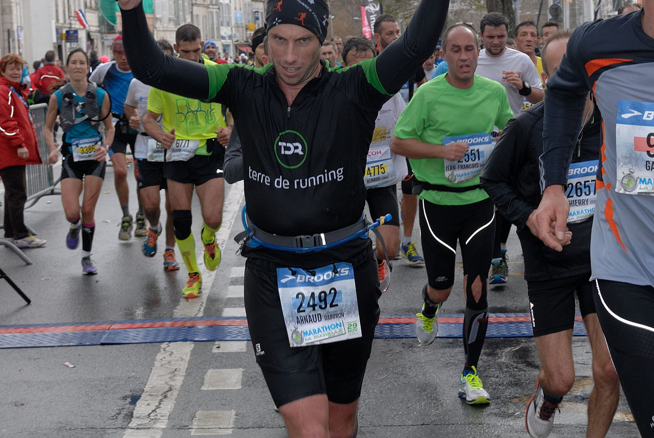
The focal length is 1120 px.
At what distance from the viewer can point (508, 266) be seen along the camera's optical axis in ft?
34.5

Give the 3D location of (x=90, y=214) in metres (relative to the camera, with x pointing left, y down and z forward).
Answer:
(2.23, -0.04, 10.76)

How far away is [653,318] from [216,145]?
20.8 ft

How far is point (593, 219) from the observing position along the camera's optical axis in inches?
146

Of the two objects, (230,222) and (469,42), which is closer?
(469,42)

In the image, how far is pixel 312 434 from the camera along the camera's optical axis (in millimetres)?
3727

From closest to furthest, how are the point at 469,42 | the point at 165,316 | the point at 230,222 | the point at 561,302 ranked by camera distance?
the point at 561,302, the point at 469,42, the point at 165,316, the point at 230,222

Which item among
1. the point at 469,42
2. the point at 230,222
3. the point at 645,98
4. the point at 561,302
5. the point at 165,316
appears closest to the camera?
the point at 645,98

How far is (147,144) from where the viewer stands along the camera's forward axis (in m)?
9.77

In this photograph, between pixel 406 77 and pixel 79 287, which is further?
pixel 79 287

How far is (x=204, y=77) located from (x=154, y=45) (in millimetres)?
228

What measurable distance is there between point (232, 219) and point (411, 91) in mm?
2612

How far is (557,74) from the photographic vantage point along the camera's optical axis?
152 inches

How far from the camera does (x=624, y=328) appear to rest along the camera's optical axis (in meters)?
3.37

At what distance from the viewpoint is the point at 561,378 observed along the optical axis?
4978mm

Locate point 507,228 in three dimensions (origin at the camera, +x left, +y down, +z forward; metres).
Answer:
(-1.49, 0.08, 9.20)

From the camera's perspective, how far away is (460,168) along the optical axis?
657cm

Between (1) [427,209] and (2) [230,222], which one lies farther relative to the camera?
(2) [230,222]

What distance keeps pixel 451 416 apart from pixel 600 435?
1321mm

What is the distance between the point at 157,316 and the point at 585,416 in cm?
379

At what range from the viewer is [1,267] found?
11.0 metres

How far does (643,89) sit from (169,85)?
1.64 m

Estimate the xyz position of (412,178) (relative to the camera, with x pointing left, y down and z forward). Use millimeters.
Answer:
(-743, -352, 9726)
